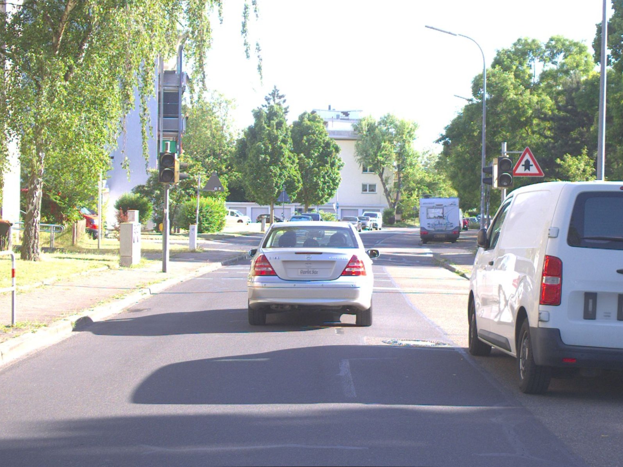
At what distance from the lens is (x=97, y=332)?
17605 millimetres

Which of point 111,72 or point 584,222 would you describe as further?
point 111,72

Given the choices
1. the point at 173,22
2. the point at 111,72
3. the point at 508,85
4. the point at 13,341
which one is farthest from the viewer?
the point at 508,85

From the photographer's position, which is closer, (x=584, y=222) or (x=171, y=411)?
(x=171, y=411)

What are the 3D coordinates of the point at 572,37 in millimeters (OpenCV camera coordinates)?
(14945, -11137, 76139)

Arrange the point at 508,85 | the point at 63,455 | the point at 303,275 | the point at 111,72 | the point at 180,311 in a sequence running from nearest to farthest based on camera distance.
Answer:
the point at 63,455 < the point at 303,275 < the point at 180,311 < the point at 111,72 < the point at 508,85

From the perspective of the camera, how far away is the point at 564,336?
1104 cm

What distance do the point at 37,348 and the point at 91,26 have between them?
756 inches

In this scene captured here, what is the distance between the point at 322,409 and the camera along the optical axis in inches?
412

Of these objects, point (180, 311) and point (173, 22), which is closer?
point (180, 311)

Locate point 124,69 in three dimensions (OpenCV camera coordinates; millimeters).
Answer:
(-4313, -3765, 30800)

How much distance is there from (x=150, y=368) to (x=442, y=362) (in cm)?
310

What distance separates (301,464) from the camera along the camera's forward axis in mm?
8162

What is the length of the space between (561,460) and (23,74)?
883 inches

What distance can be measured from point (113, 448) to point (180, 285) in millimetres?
19754

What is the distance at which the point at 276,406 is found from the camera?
34.7ft

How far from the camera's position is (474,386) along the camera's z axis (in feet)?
40.4

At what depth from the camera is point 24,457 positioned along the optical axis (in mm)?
8349

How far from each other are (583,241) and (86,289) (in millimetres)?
14825

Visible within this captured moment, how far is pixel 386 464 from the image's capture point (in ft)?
26.9

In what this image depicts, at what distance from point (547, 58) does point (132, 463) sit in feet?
232

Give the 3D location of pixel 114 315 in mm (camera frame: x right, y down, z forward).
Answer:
(-3043, 1253, 20587)

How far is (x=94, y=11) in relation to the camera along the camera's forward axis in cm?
3045
